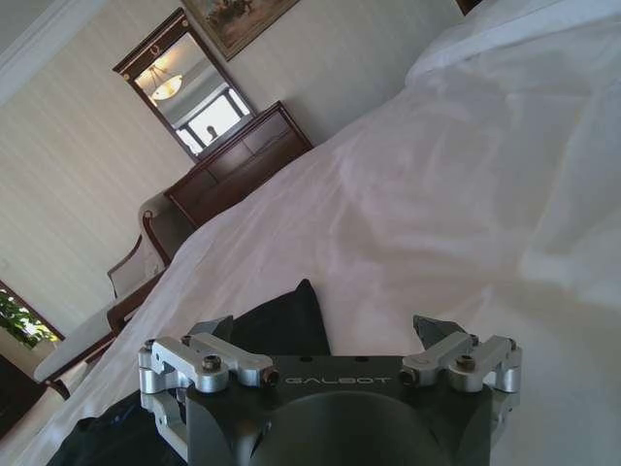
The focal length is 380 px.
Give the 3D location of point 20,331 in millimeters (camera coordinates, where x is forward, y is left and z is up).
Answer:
(4507, 3403, -1133)

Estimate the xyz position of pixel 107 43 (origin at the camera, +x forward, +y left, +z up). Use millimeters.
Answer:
(3052, 1608, 1567)

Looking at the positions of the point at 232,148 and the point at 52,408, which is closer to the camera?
the point at 232,148

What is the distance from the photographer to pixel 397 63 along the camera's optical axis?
3104mm

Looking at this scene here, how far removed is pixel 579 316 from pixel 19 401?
17.199ft

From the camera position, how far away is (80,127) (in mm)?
3268

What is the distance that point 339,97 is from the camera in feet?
10.477

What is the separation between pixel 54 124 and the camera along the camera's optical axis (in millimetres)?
3256

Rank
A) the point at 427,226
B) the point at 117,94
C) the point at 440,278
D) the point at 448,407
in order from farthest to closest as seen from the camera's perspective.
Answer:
the point at 117,94
the point at 427,226
the point at 440,278
the point at 448,407

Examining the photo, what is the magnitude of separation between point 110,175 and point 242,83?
145.0 centimetres

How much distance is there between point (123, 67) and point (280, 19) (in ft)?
4.313

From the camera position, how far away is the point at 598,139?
29.9 cm

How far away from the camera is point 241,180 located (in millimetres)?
2949

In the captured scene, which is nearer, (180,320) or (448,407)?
(448,407)

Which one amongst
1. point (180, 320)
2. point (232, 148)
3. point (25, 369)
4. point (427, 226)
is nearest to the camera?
point (427, 226)

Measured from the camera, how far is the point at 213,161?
114.32 inches

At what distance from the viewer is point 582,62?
0.425m

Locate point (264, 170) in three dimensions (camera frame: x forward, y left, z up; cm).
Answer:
(292.6, 31.9, 50.8)

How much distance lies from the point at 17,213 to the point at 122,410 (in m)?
3.984

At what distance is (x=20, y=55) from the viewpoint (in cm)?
302.5

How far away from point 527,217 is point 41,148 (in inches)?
157.58

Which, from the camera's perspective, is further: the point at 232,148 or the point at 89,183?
the point at 89,183

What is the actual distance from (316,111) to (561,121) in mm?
3030
